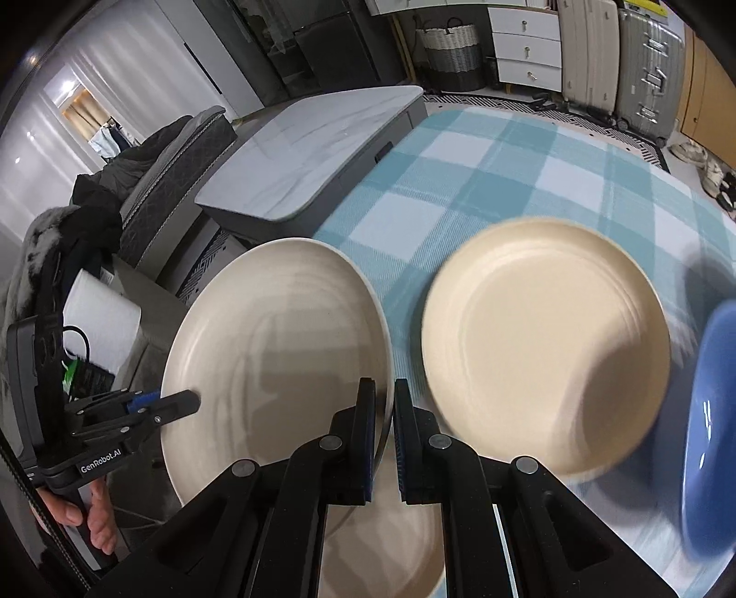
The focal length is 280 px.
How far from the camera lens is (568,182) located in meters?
0.24

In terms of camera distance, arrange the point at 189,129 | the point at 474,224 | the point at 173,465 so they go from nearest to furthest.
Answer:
1. the point at 173,465
2. the point at 474,224
3. the point at 189,129

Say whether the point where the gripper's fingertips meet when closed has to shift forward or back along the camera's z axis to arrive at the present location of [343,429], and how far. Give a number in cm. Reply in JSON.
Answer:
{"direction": "back", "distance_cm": 3.8}

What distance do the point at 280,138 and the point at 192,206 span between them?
77.4cm

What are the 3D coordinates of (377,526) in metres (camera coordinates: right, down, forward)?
(-0.002, 0.145, 0.160)

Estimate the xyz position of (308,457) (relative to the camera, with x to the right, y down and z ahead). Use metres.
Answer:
(-0.020, 0.039, 0.071)

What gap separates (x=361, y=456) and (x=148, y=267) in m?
1.48

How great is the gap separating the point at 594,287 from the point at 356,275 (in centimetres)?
18.9

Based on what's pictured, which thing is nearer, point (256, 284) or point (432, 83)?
point (256, 284)

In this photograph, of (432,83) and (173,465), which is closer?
(173,465)

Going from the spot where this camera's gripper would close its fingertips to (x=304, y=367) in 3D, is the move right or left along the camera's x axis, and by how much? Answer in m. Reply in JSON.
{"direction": "left", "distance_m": 0.049}

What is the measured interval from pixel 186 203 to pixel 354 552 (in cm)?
151.0

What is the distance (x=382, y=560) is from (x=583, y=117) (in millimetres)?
1725

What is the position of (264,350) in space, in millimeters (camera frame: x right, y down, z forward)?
(-82, 22, 187)

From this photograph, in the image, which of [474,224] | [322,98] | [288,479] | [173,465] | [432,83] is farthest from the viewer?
[432,83]

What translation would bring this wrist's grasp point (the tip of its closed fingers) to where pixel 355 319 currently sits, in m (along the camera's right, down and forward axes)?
(-0.015, -0.036, 0.024)

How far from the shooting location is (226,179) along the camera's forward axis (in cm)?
68.1

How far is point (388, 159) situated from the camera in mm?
326

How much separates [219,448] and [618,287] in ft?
1.10

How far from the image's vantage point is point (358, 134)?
0.54 meters

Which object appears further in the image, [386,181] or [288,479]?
[386,181]

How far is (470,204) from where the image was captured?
0.847 ft

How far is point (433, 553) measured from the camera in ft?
0.43

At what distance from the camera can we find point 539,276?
0.20 meters

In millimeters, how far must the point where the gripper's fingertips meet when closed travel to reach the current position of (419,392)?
79

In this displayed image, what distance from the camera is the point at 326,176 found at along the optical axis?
0.49 meters

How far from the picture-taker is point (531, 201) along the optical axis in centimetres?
24.0
